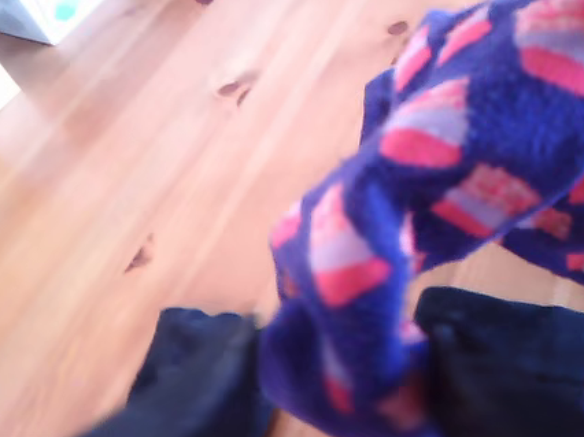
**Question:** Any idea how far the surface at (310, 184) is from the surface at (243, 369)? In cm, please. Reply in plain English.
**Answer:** The 3D distance between the surface at (310, 184) and the surface at (243, 369) comes to 25.1 centimeters.

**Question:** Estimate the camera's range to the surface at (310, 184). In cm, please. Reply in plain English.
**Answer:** Measured from the camera, the surface at (310, 184) is 37.2 centimeters away.

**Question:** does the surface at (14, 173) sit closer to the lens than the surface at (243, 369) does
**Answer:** No

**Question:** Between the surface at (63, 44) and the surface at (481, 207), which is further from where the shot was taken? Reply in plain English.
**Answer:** Comparing how far the surface at (481, 207) and the surface at (63, 44) are from the camera, the farther is the surface at (63, 44).

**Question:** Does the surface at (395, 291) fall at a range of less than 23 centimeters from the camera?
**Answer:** Yes

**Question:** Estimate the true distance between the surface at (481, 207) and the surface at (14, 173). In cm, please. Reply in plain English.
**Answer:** The surface at (481, 207) and the surface at (14, 173) sit about 43.1 centimeters from each other.

